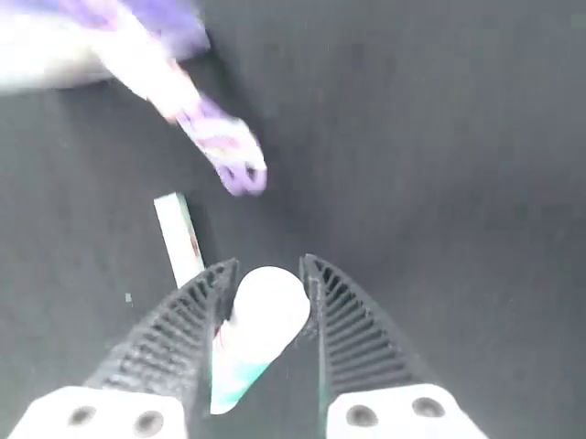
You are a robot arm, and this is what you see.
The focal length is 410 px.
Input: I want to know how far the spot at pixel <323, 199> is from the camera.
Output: 0.271 m.
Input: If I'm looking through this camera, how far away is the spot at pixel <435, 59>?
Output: 0.261 m.
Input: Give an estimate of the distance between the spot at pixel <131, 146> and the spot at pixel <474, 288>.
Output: 0.243 m.
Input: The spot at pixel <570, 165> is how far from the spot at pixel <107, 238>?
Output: 0.302 m.
